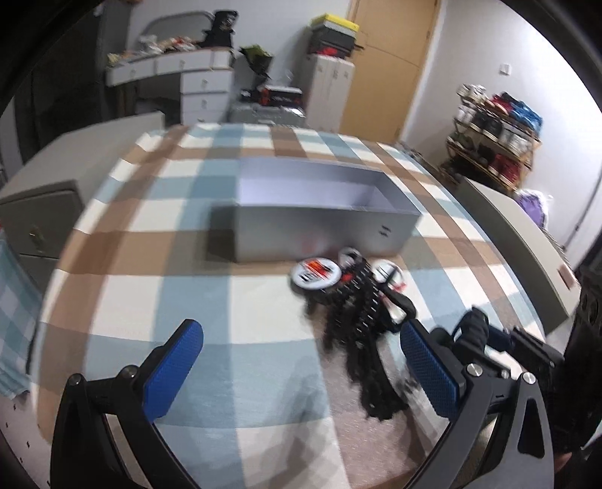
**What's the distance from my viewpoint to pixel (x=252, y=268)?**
~20.6 cm

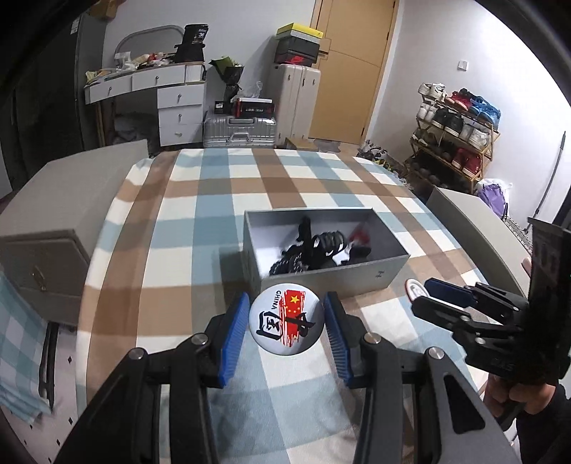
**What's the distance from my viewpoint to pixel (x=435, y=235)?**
~39.8 cm

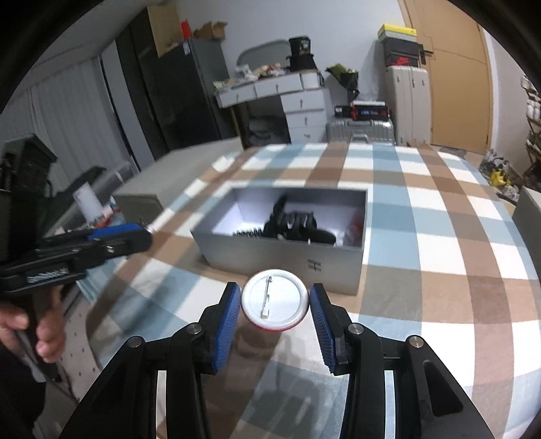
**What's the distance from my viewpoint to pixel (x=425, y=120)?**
~103.2 cm

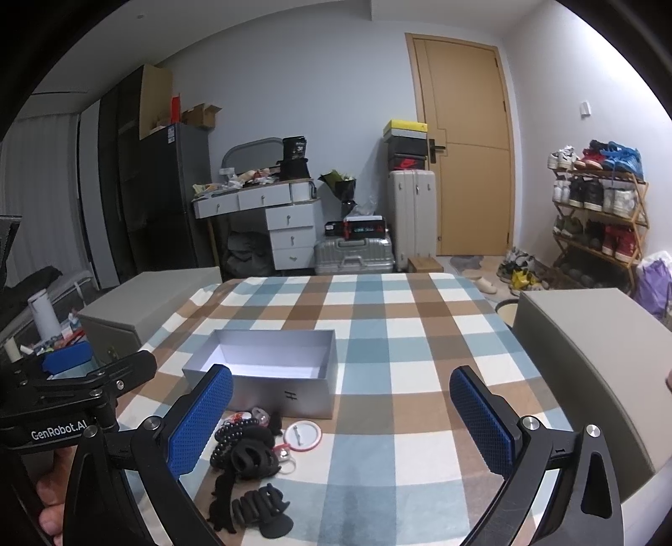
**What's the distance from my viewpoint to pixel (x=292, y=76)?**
~160.7 cm

